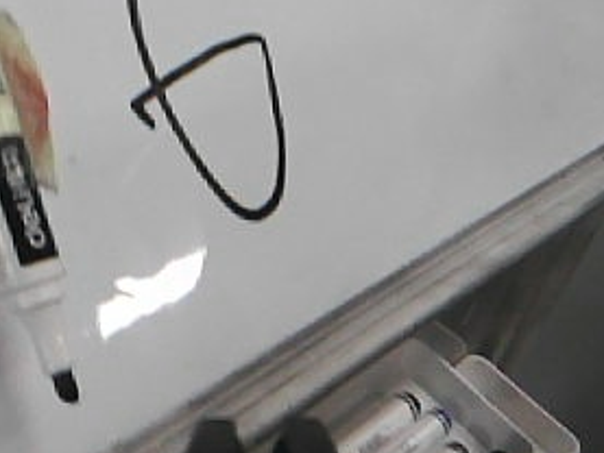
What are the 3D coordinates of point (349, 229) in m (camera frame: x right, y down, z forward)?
(0.015, 0.001, 0.343)

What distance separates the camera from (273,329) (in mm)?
312

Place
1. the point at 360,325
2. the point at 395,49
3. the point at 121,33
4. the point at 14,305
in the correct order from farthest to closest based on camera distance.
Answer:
the point at 395,49 > the point at 360,325 > the point at 121,33 > the point at 14,305

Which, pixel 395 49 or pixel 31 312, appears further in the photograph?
pixel 395 49

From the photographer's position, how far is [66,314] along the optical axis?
0.265 m

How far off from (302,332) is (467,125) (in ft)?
0.396

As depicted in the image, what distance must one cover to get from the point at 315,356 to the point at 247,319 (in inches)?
1.05

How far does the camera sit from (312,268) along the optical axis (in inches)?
12.92

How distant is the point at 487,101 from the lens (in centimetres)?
40.8

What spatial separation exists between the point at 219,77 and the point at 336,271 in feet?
0.233

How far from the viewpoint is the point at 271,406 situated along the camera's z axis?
304mm

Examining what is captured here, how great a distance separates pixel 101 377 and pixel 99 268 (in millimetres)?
28

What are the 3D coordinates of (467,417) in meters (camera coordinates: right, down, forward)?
(0.085, 0.097, 0.558)

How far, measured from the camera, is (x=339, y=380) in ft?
1.064

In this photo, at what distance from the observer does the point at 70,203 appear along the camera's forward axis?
27.2 centimetres

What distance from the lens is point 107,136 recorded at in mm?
283

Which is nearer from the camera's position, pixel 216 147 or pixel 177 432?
pixel 177 432
